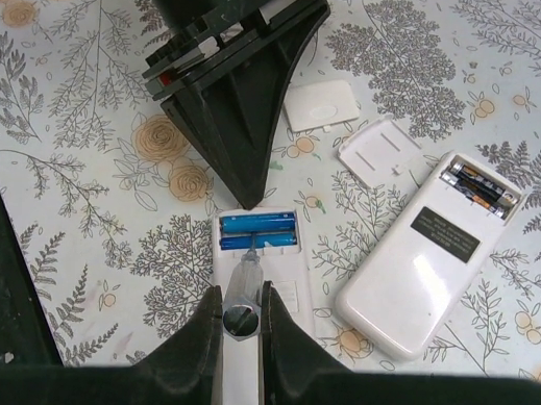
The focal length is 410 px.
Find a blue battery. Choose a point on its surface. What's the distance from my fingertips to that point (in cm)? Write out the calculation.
Where the fingertips would meet: at (243, 297), depth ≈ 14.9 cm
Blue battery: at (271, 222), depth ≈ 24.2 cm
Ahead = object depth - fingertip depth = 24.2 - 14.9 = 9.3 cm
Right of the fingertips ≈ 1.6 cm
Down from the fingertips ≈ -3.3 cm
Total distance = sqrt(ahead^2 + right^2 + down^2) = sqrt(9.3^2 + 1.6^2 + (-3.3)^2) = 10.0 cm
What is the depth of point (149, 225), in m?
0.262
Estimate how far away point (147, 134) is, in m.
0.285
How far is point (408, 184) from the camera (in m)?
0.266
